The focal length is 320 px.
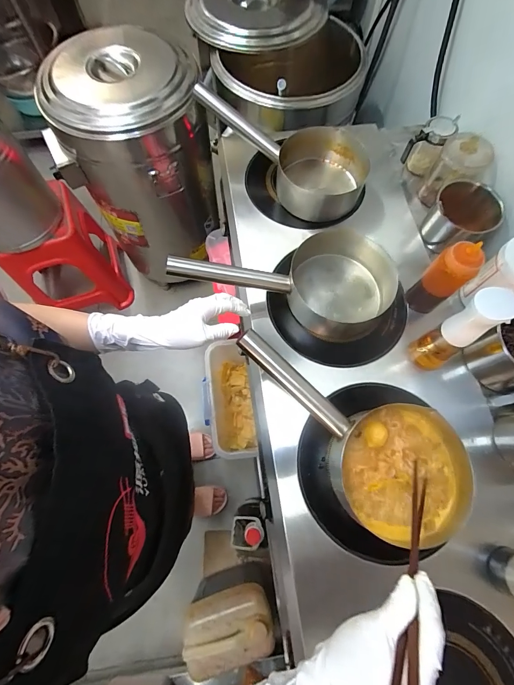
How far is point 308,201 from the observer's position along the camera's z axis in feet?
2.36

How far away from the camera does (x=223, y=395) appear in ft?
3.34

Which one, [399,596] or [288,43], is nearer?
[399,596]

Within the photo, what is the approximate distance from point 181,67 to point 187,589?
5.543 feet

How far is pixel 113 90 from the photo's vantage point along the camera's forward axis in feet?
2.77

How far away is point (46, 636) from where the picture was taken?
213mm

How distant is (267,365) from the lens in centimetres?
51.6

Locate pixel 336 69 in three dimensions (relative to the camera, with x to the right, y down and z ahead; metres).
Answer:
(0.251, -0.856, 1.011)

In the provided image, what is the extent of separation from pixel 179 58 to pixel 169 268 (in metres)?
0.79

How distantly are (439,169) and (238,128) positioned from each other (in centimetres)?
46.6

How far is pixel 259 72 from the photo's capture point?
1.10 meters

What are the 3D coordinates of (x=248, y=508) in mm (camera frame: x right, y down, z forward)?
(-26, 520, 1020)

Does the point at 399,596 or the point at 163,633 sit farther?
the point at 163,633

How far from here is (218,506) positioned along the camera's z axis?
49.09 inches

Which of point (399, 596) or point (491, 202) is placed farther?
point (491, 202)

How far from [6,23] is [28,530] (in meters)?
2.35

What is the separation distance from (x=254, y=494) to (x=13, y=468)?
45.22 inches

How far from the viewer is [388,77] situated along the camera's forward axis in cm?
128.3

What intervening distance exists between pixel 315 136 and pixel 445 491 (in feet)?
2.60

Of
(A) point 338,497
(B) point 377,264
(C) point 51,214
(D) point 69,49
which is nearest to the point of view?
(A) point 338,497

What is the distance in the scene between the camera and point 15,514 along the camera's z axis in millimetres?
206

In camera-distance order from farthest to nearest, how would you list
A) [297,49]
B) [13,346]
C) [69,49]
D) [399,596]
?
[297,49], [69,49], [399,596], [13,346]

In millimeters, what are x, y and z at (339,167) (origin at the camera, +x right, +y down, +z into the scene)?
(208, -441, 816)
